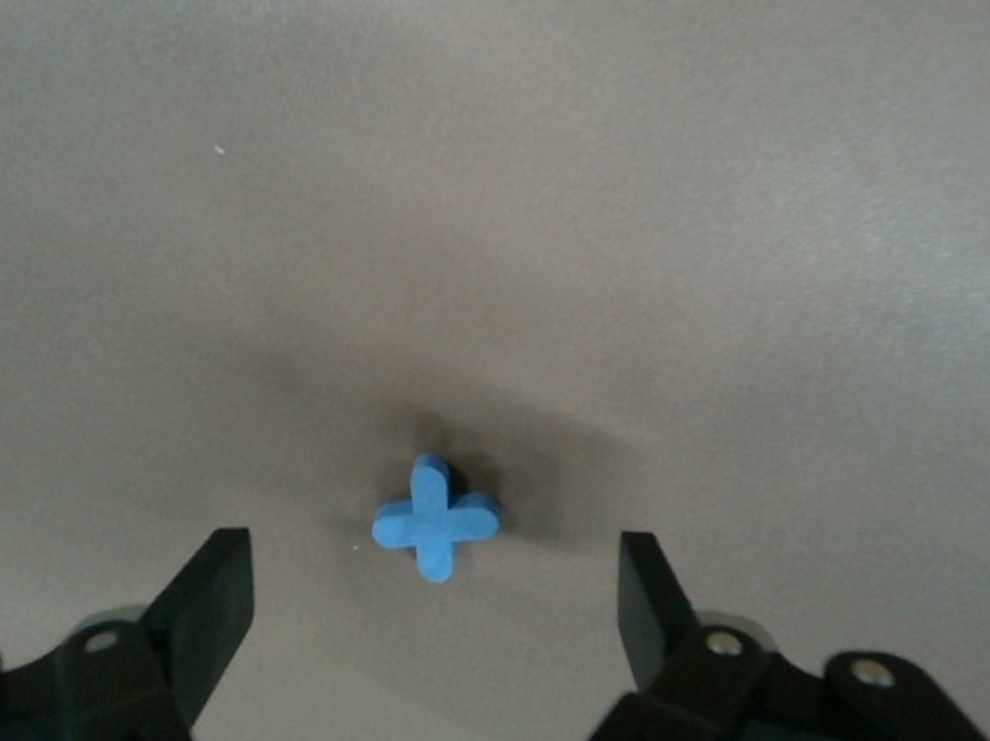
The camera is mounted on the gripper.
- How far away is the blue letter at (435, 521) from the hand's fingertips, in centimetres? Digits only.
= 1.4
